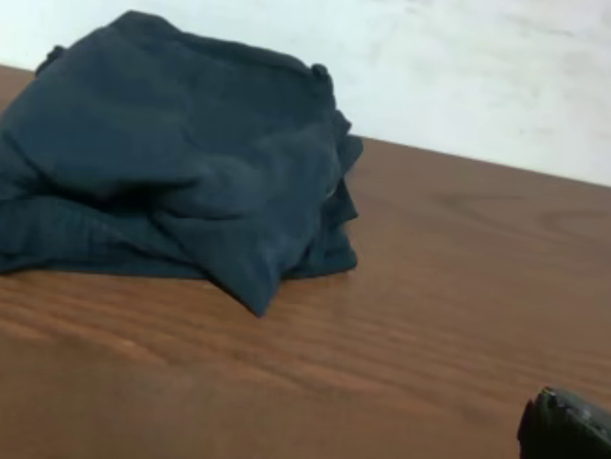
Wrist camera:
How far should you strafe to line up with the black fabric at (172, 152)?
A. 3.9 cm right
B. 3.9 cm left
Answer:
B.
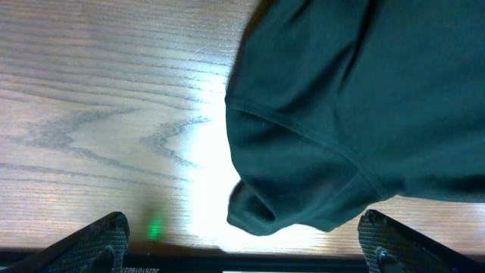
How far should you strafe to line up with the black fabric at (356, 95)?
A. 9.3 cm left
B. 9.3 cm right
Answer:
B.
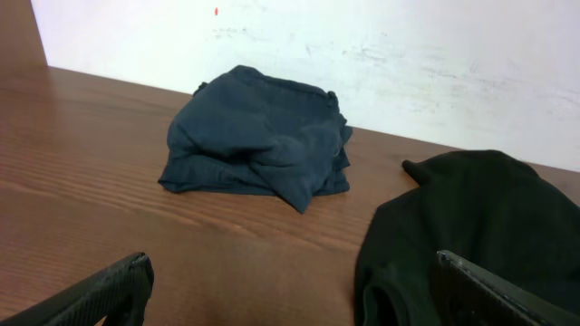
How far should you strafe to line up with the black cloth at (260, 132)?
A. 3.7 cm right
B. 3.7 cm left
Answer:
B.
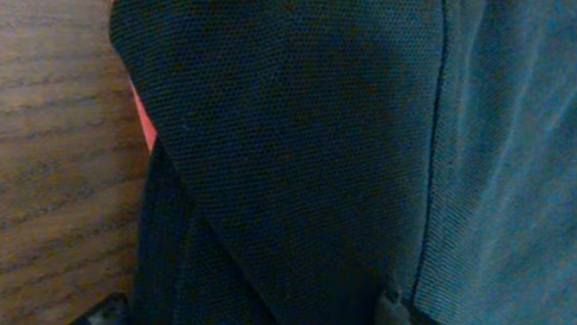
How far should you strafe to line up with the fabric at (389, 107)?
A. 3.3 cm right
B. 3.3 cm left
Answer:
A.
